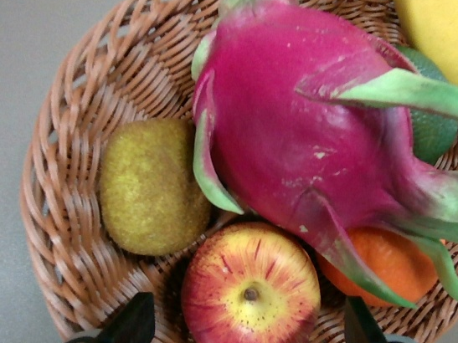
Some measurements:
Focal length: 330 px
If the brown kiwi at <151, 186> were nudged slightly to the left from the camera's view, would the brown kiwi at <151, 186> and the apple at <251, 295> end up further apart or closer together?
[A] closer together [B] further apart
[B]
A vertical partition drawn in the image halfway between the brown kiwi at <151, 186> and the apple at <251, 295> splits the picture in two. Which part holds the apple at <251, 295>: left or right?
[A] right [B] left
[A]
Scanning upward from the bottom edge of the image, which of the apple at <251, 295> or the brown kiwi at <151, 186> do you hit last?
[A] the brown kiwi [B] the apple
[A]
